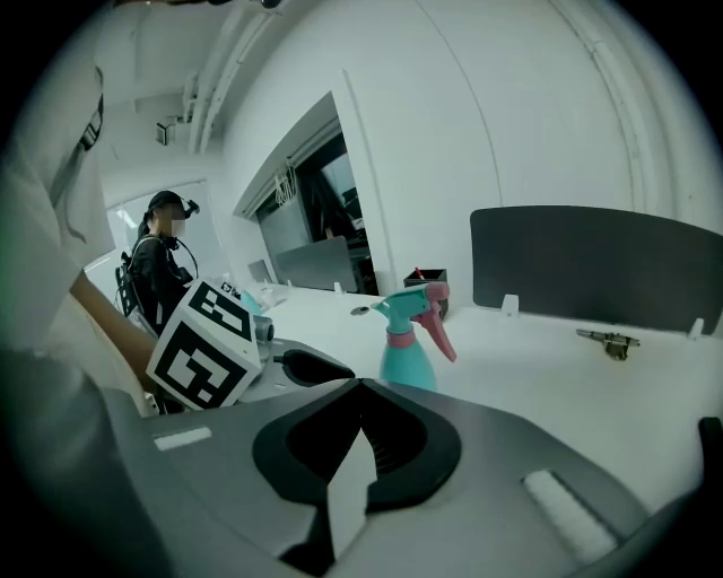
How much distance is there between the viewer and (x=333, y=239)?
2.112 ft

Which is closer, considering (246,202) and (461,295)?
(461,295)

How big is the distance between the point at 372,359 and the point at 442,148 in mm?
693

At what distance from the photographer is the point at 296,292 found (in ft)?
3.127

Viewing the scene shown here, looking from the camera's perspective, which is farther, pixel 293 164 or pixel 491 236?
pixel 293 164

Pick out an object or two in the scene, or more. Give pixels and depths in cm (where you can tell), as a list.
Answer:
- bottle [407,360]: 16.6 cm
- person [164,272]

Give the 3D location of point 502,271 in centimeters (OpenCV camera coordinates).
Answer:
(31.2, -4.3, 31.6)

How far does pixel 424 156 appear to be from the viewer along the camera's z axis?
0.499 meters

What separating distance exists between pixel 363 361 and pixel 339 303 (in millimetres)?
349

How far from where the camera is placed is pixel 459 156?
0.434 m

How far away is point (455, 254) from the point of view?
23.05 inches

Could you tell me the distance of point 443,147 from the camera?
448 mm

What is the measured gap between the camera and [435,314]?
136mm

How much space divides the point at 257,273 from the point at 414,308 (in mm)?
1897

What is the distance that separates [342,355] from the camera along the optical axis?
37.8 cm

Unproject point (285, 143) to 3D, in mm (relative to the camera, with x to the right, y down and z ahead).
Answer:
(-512, -980, 867)

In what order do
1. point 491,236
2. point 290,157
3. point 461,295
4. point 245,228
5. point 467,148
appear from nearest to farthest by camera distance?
point 491,236 < point 467,148 < point 461,295 < point 290,157 < point 245,228

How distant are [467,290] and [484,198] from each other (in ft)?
1.132
